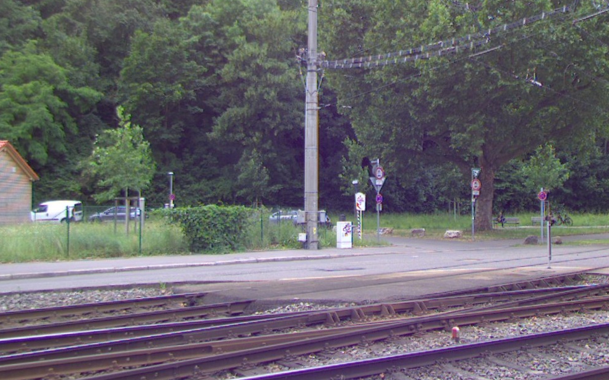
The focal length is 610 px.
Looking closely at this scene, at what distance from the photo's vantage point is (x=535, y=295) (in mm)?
10704

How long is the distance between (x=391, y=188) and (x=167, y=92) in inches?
860

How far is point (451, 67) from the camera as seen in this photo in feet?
97.1

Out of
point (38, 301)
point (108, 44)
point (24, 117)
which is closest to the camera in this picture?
point (38, 301)

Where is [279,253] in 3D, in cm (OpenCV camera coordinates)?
(-86, 223, 2222)

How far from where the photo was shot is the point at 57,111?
54.0m

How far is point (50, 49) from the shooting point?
186ft

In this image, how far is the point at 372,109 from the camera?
41687 millimetres

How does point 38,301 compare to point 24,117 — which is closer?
point 38,301

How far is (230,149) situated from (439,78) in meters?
30.0

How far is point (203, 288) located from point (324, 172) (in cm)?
4426

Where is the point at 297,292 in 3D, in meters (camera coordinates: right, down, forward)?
(-0.10, 1.71, 10.59)

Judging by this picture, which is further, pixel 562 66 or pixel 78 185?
pixel 78 185

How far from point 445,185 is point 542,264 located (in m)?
35.1

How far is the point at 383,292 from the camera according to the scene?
10.6m

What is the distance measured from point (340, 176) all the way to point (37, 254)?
36532 mm

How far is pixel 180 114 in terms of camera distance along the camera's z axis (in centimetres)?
5606

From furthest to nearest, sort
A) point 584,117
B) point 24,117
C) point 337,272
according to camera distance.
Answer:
1. point 24,117
2. point 584,117
3. point 337,272

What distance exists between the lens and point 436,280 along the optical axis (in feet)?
40.3

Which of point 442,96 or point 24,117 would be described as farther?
point 24,117

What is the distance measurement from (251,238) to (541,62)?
51.6 feet

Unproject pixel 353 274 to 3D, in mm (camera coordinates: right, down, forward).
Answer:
(1106, 1801, 13498)

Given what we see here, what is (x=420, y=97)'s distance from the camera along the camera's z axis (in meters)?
33.0
